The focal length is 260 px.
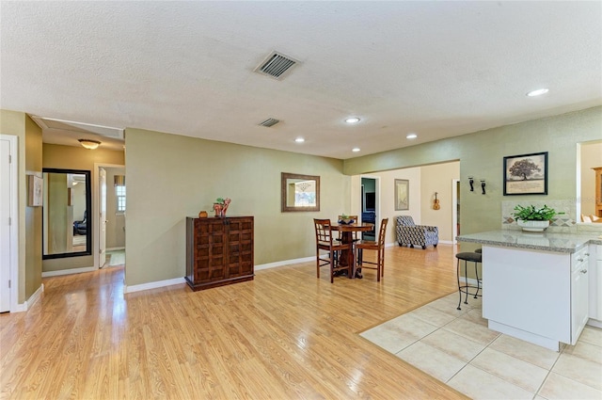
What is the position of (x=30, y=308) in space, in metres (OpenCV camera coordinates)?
(-3.34, 1.34, 3.21)

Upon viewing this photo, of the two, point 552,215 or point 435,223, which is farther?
point 435,223

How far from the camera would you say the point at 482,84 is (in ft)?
8.00

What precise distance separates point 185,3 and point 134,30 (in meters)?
0.48

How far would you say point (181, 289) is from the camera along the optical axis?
13.0 ft

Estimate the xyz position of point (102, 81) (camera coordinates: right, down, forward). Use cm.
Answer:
(-181, -108, 236)

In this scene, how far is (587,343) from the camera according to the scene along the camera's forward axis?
93.0 inches

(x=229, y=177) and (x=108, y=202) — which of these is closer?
(x=229, y=177)

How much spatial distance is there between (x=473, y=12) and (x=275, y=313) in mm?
3152

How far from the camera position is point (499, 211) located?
12.5 ft

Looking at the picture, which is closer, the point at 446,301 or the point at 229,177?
the point at 446,301

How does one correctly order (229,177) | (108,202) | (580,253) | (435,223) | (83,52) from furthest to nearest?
(435,223) → (108,202) → (229,177) → (580,253) → (83,52)

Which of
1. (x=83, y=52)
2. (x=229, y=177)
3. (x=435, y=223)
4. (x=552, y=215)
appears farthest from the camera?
(x=435, y=223)

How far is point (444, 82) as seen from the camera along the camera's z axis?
240 centimetres

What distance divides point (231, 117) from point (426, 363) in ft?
10.9

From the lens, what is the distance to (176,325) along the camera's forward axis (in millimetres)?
2768

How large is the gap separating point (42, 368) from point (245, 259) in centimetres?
260

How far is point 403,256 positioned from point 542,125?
3760mm

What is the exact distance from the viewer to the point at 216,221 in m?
4.06

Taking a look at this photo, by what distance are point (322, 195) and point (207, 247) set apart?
301cm

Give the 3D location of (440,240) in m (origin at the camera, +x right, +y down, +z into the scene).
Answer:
(4.43, 1.28, 8.24)

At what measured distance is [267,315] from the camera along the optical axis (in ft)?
9.81

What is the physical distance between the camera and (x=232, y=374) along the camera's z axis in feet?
6.47
